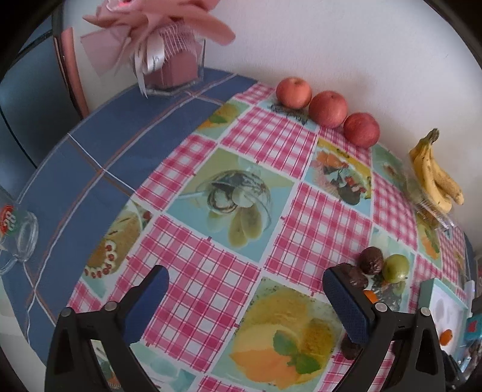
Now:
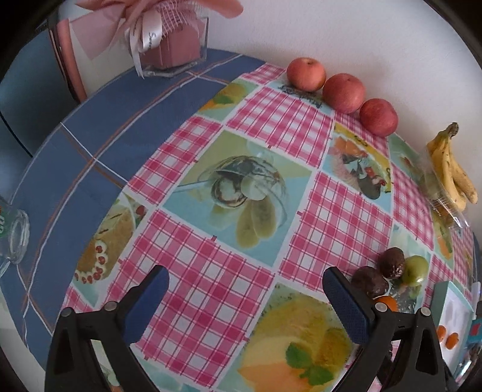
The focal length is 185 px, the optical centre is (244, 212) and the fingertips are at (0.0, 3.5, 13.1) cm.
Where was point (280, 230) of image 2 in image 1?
[265, 232]
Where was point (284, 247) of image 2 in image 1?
[269, 246]
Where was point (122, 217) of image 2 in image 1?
[130, 221]
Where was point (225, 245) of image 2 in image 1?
[218, 244]
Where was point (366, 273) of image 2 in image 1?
[344, 268]
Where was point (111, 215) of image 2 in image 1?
[120, 218]
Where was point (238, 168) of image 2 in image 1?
[230, 180]
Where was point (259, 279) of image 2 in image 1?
[247, 273]
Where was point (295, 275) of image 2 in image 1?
[278, 270]
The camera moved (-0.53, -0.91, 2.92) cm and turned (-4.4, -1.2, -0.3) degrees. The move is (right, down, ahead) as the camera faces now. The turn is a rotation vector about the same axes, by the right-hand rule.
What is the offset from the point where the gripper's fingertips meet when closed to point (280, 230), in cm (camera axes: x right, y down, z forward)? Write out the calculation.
Match in image 1: (265, 232)
Lens distortion: small
Without the rotation = (265, 232) rotated by (4.4, 1.2, 0.3) degrees = (269, 218)
Shift in y = 218 - 230 = -12 px
Pixels from centre = 218 - 212 = 6 px
Depth = (focal length · move down - pixels from centre · move ahead) / shift = (185 · (-0.91) - 6 · 2.92) / (-12) = (-168.35 - 17.52) / (-12) = -185.87 / (-12) = 15.5 cm
Right of the camera = (x - centre x) · depth / focal length = (280 - 244) · 15.5 / 185 = 3.0 cm
Down from the camera = (y - centre y) · depth / focal length = (230 - 212) · 15.5 / 185 = 1.5 cm
From the fingertips = (right, down, depth) - fingertips = (3.0, 1.5, 15.5) - (0.0, 3.5, 13.1) = (3.0, -2.0, 2.4) cm
Between the fingers? no
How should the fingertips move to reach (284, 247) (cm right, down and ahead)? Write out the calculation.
Match in image 1: (269, 246)
Lens distortion: small
Without the rotation = (269, 246) rotated by (4.4, 1.2, 0.3) degrees = (273, 232)
Shift in y = 232 - 247 = -15 px
Pixels from centre = 232 - 212 = 20 px
Depth = (focal length · move down - pixels from centre · move ahead) / shift = (185 · (-0.91) - 20 · 2.92) / (-15) = (-168.35 - 58.4) / (-15) = -226.75 / (-15) = 15.1 cm
Right of the camera = (x - centre x) · depth / focal length = (284 - 244) · 15.1 / 185 = 3.3 cm
Down from the camera = (y - centre y) · depth / focal length = (247 - 212) · 15.1 / 185 = 2.9 cm
From the fingertips = (right, down, depth) - fingertips = (3.3, 2.9, 15.1) - (0.0, 3.5, 13.1) = (3.3, -0.6, 2.0) cm
Between the fingers? no
